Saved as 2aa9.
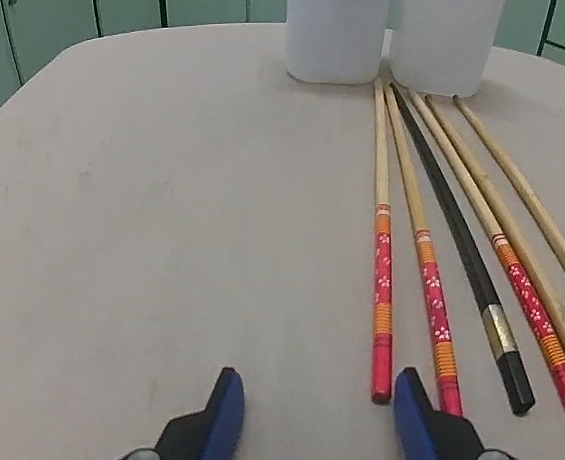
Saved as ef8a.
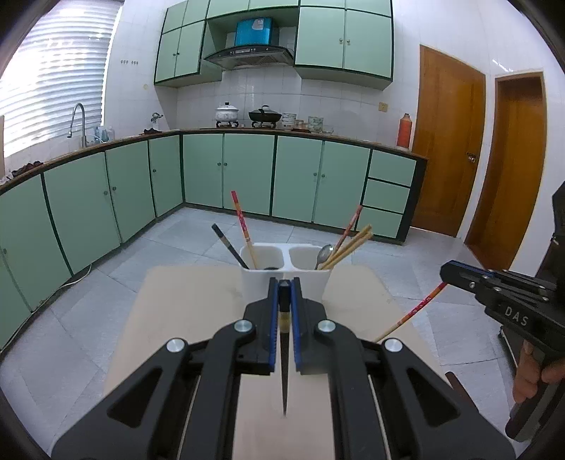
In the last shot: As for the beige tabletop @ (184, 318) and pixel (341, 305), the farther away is pixel (341, 305).
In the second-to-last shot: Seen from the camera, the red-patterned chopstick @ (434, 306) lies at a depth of 140 mm.
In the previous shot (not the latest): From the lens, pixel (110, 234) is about 178 mm away.
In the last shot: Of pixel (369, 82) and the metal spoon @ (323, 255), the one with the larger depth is pixel (369, 82).
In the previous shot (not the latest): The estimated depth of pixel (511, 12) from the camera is 1286 mm.
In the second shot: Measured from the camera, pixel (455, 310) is 1027 mm away.
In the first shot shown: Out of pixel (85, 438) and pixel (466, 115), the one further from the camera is pixel (466, 115).
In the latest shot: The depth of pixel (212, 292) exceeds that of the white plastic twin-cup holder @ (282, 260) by 76 mm.
